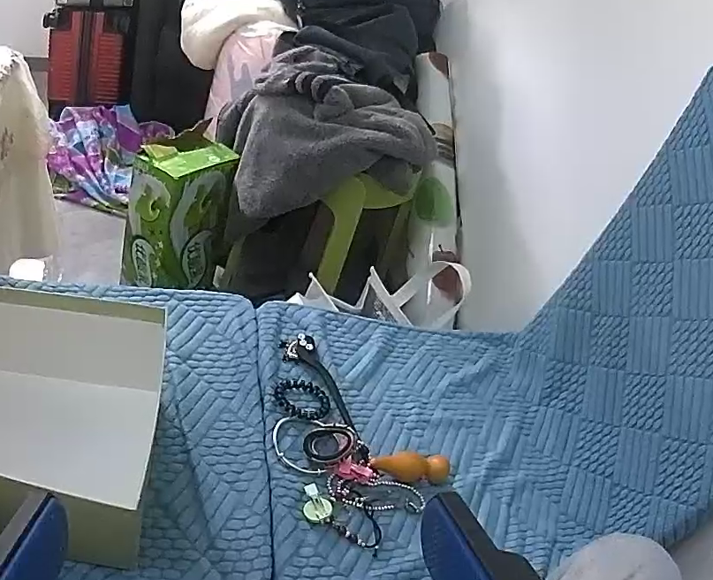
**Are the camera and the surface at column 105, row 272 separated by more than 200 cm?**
No

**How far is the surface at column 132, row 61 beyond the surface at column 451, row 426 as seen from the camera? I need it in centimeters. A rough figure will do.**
95 cm

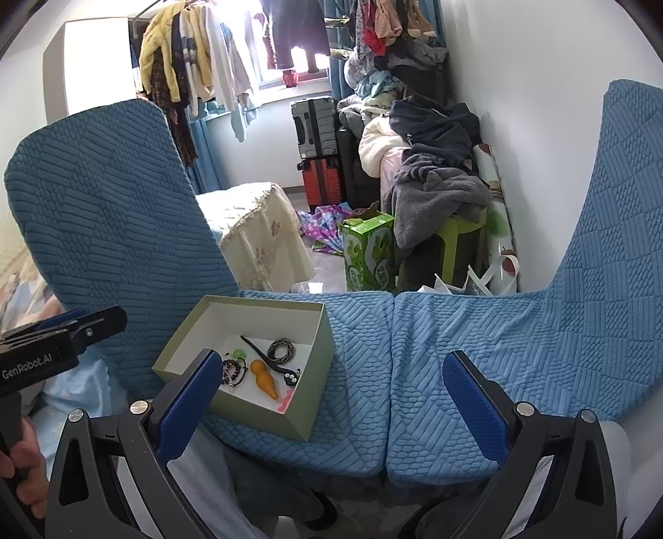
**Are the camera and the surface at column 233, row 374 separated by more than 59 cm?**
No

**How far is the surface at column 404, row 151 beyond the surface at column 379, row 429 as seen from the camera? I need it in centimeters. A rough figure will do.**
66 cm

